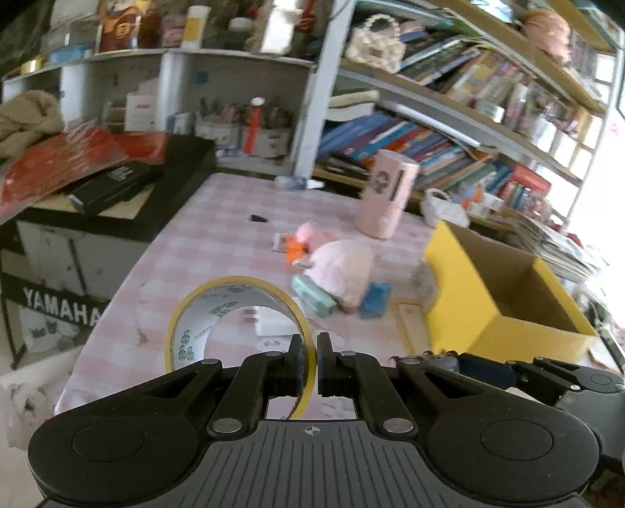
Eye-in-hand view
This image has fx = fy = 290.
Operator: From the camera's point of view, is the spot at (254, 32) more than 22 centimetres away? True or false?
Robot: True
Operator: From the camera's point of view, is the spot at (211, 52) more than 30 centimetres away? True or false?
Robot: True
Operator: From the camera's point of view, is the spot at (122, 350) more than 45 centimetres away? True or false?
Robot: False
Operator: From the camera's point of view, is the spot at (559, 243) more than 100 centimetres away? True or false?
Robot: False
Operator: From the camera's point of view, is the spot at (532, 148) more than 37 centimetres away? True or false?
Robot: True
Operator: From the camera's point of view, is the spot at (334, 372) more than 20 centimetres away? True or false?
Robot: False
